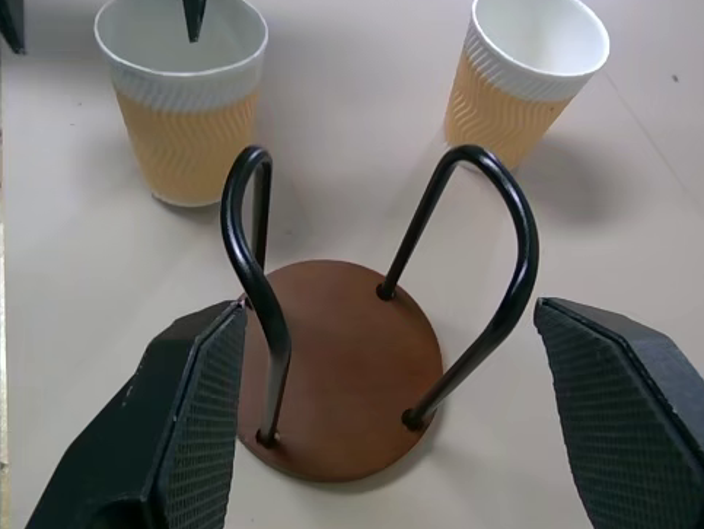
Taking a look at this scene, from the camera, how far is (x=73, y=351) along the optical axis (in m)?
0.256

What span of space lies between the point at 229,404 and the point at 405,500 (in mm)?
185

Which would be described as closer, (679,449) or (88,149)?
(679,449)

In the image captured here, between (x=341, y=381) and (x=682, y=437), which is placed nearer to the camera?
(x=682, y=437)

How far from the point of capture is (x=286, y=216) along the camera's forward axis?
313 millimetres

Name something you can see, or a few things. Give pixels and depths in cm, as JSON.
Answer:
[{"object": "holder", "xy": [353, 347], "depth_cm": 27.4}]

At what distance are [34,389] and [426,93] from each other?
0.285 metres

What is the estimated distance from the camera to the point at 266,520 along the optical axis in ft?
0.774

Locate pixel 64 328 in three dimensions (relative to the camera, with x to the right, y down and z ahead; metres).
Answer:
(-0.133, 0.030, 0.261)

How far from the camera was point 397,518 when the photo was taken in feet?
0.808

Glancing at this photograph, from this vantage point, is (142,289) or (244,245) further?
(142,289)

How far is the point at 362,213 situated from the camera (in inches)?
12.72

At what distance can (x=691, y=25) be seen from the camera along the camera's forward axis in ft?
1.557

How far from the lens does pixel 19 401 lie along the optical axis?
241 millimetres

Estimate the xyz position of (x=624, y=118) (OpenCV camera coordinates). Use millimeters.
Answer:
(188, -101, 402)

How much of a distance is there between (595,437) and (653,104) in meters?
0.402

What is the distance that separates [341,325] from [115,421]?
213mm

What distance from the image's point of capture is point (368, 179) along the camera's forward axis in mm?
336
